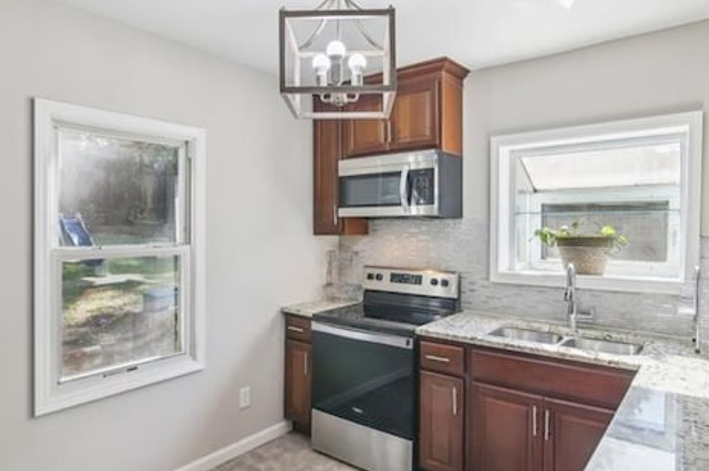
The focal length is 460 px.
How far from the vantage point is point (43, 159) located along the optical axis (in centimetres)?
206

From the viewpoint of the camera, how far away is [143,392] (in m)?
2.51

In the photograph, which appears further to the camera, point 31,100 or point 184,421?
point 184,421

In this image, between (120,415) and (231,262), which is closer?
(120,415)

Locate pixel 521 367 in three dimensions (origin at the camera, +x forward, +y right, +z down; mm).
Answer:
(2368, 826, 656)

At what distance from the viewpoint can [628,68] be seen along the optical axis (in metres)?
2.59

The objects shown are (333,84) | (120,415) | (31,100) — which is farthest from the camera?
(120,415)

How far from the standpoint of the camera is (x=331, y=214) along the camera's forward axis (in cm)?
346

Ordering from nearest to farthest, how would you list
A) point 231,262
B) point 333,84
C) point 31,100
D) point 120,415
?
1. point 333,84
2. point 31,100
3. point 120,415
4. point 231,262

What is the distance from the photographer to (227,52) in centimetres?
277

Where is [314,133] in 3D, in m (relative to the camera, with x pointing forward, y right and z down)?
(3.56, -0.31, -0.79)

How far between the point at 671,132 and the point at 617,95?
0.34 m

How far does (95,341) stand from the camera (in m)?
2.37

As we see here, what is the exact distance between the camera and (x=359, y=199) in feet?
10.7

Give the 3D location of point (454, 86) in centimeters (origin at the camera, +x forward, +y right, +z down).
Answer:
(306, 66, -99)

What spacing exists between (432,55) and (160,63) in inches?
64.0

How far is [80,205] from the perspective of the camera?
7.51 ft

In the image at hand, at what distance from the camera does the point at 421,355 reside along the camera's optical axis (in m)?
2.67

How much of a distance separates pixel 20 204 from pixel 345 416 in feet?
6.98

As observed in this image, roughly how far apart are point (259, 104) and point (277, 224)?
84 centimetres

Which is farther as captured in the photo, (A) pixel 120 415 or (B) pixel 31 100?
(A) pixel 120 415

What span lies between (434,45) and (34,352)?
2600 millimetres

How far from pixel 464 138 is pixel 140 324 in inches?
92.3
